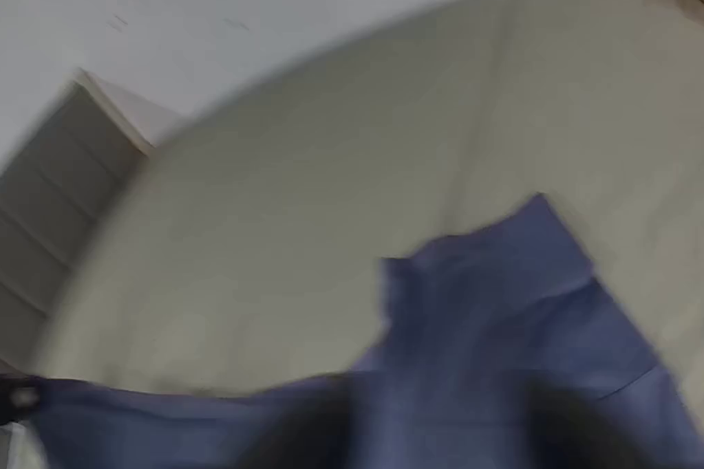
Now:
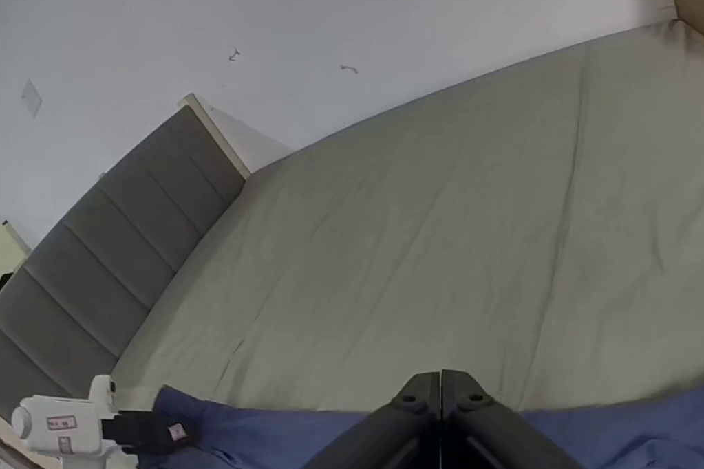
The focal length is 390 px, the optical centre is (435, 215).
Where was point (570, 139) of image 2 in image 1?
[468, 118]
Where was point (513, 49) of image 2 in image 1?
out of view
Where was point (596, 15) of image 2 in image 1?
out of view
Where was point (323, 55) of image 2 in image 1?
[205, 9]
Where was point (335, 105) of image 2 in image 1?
[224, 65]
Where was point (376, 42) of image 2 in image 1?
out of view
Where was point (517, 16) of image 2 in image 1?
out of view
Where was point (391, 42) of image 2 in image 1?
out of view
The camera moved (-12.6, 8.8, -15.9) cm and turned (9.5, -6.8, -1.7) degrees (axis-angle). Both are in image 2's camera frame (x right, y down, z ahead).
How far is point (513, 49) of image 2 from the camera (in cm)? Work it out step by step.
In image 1: out of view, so can't triangulate
Estimated depth ≈ 98.9 cm
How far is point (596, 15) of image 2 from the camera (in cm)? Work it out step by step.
In image 1: out of view, so can't triangulate
Estimated depth ≈ 88.9 cm
